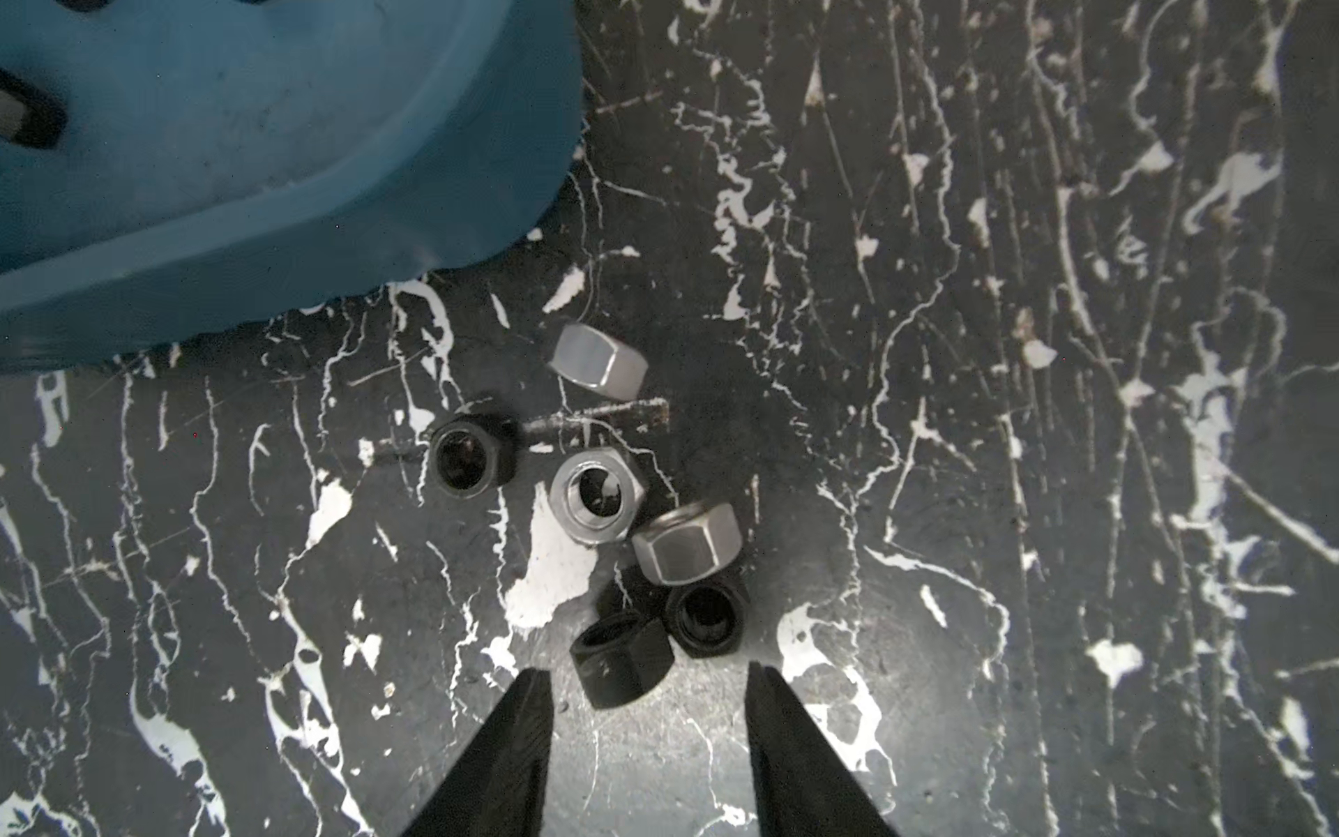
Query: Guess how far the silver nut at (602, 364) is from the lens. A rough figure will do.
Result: approximately 11 cm
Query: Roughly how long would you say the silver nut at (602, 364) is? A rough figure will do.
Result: approximately 2 cm
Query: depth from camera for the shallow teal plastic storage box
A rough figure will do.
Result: approximately 14 cm
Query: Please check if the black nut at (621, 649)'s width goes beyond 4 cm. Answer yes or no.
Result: no
